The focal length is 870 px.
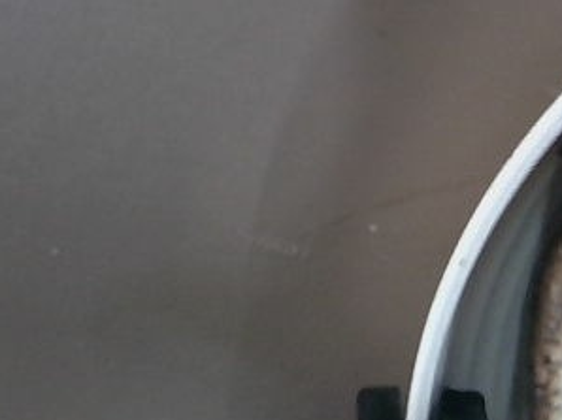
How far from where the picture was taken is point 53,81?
0.134 m

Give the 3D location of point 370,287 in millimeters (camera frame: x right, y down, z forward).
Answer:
(16, 14, 156)

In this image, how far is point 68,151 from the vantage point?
139mm

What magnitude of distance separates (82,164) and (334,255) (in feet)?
0.147

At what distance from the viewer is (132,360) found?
15.5 cm

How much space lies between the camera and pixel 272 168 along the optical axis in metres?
0.145

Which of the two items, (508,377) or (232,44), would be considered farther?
(508,377)

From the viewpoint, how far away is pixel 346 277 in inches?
6.07

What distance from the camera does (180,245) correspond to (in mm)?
148

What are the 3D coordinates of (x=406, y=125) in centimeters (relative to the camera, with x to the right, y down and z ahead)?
(2.1, -1.4, 14.5)

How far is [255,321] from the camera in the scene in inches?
6.10

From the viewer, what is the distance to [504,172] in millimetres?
149

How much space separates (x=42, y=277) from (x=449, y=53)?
76 mm

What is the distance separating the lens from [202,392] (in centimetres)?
15.9

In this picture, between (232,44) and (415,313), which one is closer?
(232,44)

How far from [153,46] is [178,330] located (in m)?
0.050

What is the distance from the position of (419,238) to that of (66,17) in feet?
0.227

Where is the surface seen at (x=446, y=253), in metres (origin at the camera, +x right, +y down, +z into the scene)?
(0.029, 0.008, 0.155)

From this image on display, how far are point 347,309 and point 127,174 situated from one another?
4.6 cm
